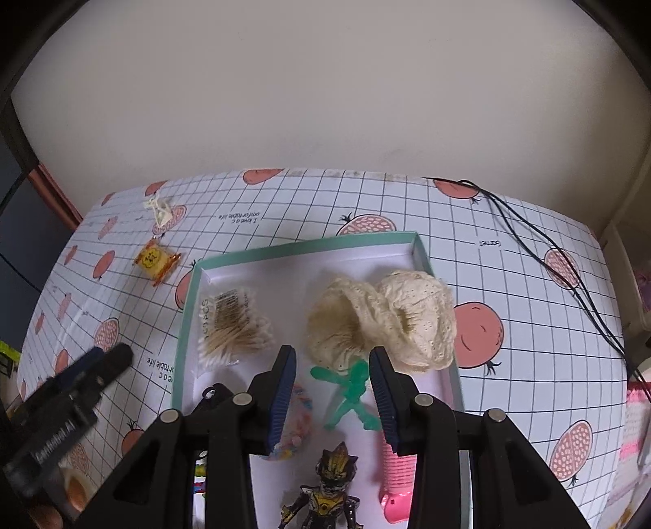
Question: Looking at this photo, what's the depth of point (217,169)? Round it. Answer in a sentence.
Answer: The distance between the lens and point (217,169) is 45 cm.

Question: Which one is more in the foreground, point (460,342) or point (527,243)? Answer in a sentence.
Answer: In the depth comparison of point (460,342) and point (527,243), the closer one is point (460,342).

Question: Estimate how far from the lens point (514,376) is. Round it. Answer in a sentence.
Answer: The range from the camera to point (514,376) is 17 cm.

